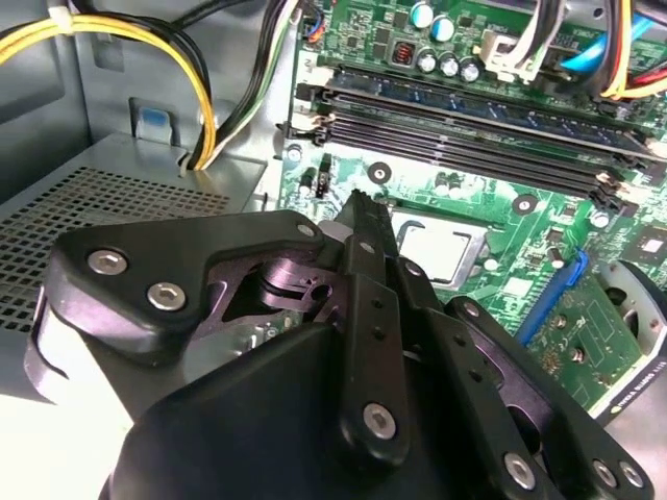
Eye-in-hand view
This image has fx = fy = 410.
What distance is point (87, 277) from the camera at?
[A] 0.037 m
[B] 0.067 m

B

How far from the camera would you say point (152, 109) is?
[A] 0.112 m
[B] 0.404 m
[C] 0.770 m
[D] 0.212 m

D

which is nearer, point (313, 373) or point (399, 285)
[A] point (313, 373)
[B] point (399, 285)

A

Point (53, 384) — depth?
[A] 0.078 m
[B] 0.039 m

A

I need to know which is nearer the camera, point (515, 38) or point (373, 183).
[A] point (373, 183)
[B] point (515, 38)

B

